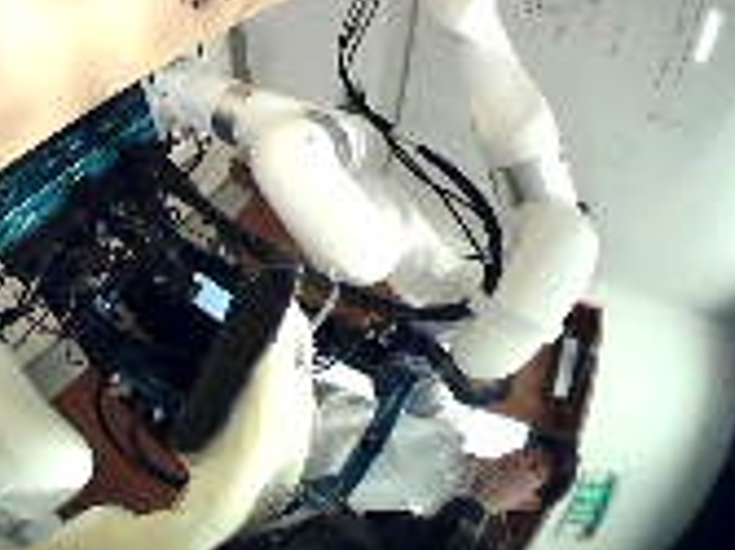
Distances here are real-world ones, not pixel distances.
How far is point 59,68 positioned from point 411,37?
1093 millimetres

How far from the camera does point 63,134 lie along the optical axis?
11.29 inches

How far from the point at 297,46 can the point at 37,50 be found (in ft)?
3.97

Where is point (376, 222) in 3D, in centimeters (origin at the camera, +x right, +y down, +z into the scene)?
(0.8, -4.6, 31.1)

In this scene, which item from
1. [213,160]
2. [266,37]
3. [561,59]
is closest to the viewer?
[561,59]

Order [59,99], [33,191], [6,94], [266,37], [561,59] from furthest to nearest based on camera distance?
[266,37], [561,59], [33,191], [59,99], [6,94]

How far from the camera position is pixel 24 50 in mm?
151

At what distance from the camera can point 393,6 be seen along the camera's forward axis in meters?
0.88

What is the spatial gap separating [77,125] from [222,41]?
1.24 metres

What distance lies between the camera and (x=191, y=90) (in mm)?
373

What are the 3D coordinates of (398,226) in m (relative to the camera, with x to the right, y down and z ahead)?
(0.029, -0.044, 0.326)

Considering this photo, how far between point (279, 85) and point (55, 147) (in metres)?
1.29

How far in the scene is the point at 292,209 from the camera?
0.993 feet

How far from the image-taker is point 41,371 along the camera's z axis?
48.35 inches

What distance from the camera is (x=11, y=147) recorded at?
0.664 ft

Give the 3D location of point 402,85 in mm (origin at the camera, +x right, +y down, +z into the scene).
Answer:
(165, -679, 1144)

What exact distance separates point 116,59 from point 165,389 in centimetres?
60.5

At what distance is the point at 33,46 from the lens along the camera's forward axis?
0.16 m

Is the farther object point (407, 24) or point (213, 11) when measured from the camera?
point (407, 24)

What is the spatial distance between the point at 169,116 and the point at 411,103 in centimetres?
101.7

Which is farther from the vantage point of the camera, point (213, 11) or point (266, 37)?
point (266, 37)

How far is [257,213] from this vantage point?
176.2 centimetres

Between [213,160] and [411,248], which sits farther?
[213,160]
